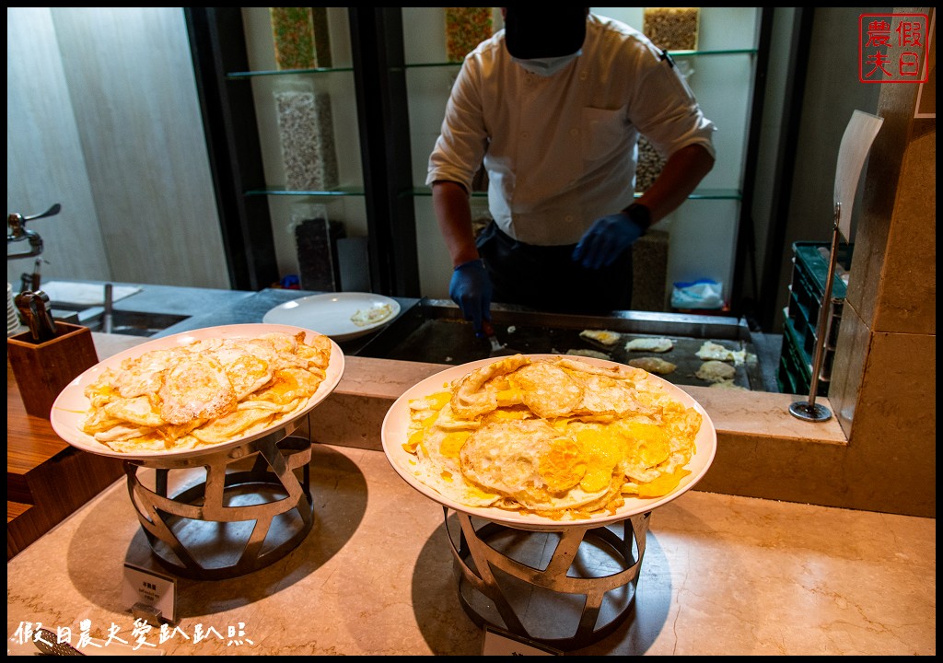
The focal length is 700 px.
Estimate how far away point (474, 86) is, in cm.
148.8
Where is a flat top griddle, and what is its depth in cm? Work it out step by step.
Position in the image: (560, 336)
Edge pixels: (365, 344), (752, 350)
Size in pixels = sqrt((752 - 365)^2 + (350 - 344)^2) = 387 px
Actual size ≈ 76.1 cm
Distance from the camera = focal length * actual size / size in pixels = 700 * 76.1 / 387 = 137.6 cm
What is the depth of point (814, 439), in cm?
95.5
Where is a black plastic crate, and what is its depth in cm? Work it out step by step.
Position in the image: (809, 315)
Edge pixels: (797, 392), (822, 243)
Size in pixels = sqrt((822 - 797)^2 + (392 - 243)^2) = 151 px
Actual size ≈ 26.5 cm
Distance from the camera = focal length * actual size / size in pixels = 700 * 26.5 / 151 = 122.8 cm
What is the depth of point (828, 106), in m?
1.798
